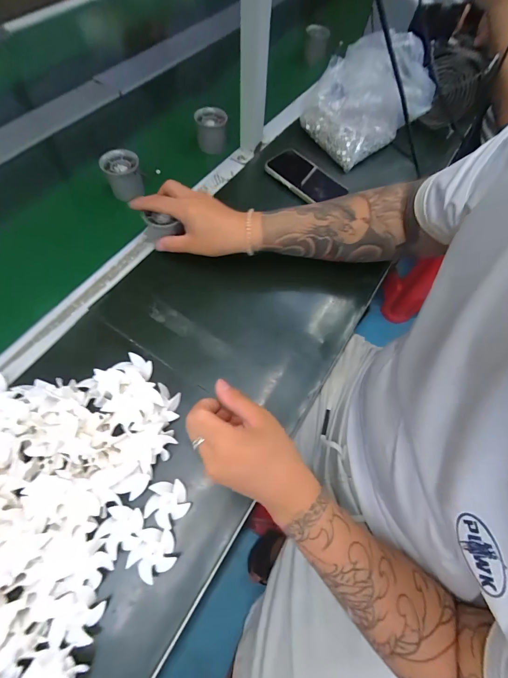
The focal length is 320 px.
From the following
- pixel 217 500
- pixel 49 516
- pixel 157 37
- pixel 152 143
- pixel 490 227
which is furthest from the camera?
pixel 157 37

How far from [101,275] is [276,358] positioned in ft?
0.884

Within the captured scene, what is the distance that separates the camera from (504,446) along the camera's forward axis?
21.1 centimetres

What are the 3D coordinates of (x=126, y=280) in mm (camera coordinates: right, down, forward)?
(-177, -82, 440)

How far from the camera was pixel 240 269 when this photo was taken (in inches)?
17.67

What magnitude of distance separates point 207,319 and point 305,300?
0.139 meters

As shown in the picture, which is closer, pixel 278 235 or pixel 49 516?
pixel 49 516

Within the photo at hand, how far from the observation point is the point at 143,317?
41.4cm

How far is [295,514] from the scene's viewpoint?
296 mm

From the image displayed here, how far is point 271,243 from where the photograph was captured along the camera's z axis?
0.417m

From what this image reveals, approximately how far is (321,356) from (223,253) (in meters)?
0.189

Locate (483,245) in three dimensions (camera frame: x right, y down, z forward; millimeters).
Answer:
(186, -75, 256)

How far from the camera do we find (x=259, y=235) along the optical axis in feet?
1.345

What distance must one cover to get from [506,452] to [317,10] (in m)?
1.038

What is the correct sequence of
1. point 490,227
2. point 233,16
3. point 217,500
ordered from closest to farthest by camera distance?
point 490,227 < point 217,500 < point 233,16

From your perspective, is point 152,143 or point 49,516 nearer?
point 49,516

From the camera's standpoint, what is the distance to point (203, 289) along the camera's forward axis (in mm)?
432

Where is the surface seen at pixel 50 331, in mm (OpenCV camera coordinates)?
(-255, -9, 396)

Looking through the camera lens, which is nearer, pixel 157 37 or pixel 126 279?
pixel 126 279

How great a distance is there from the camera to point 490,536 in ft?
0.734

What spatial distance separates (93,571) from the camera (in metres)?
0.288

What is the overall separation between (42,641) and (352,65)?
0.853 metres
